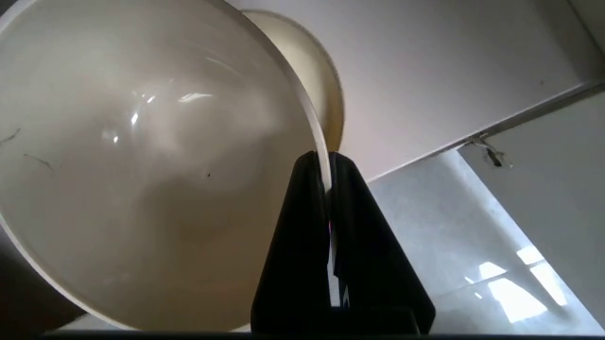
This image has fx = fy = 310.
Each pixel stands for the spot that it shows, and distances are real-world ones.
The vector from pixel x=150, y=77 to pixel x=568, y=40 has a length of 24.4 cm.
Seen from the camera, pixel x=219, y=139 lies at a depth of 17.6 cm.
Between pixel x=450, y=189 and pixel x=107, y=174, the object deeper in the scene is pixel x=450, y=189.
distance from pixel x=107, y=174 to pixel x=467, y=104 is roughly 22.8 cm
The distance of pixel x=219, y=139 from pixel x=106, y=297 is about 9.5 cm.
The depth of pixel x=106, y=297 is 14.4 cm.
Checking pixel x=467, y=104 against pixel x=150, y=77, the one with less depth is pixel x=150, y=77.
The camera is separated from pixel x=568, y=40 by 18.5 cm.
